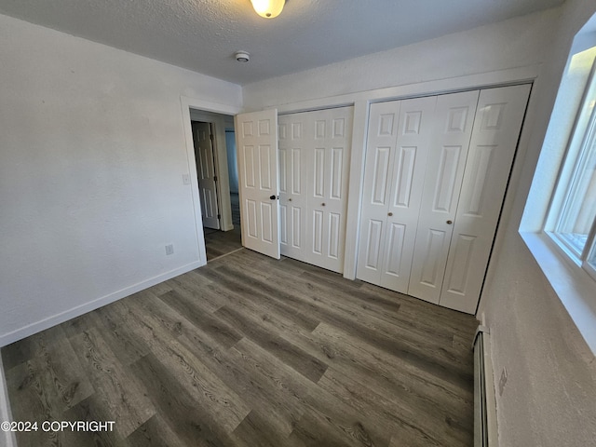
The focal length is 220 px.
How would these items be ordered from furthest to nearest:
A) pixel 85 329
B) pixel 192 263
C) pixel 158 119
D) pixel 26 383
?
pixel 192 263
pixel 158 119
pixel 85 329
pixel 26 383

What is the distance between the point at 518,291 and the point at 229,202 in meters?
4.12

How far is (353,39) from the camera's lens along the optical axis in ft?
5.85

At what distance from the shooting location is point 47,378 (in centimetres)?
144

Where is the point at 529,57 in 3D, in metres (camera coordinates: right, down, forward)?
(1.55, -1.11, 1.48)

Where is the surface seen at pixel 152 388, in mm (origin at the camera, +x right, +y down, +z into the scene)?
(-902, 1023, 1368)

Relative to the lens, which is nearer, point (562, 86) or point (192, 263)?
point (562, 86)

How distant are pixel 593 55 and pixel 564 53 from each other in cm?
14

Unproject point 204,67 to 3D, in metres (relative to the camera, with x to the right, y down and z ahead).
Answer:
(-1.00, -1.67, 2.37)

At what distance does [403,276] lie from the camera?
2273mm

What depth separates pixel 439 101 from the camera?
1.82 m

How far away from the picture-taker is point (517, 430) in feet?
2.58

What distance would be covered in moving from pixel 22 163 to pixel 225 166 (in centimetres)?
261

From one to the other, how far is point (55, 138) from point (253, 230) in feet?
7.04

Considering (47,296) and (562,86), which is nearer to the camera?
(562,86)

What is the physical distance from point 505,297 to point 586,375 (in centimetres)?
97

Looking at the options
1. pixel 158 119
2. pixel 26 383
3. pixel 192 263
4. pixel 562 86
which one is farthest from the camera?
pixel 192 263

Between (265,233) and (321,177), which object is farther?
(265,233)

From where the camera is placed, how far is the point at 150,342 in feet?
5.61

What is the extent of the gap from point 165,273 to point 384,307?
2.42m

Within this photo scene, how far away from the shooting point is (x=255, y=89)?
2863 mm

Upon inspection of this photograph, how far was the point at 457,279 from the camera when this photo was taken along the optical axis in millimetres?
2008

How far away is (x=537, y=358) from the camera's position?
760mm
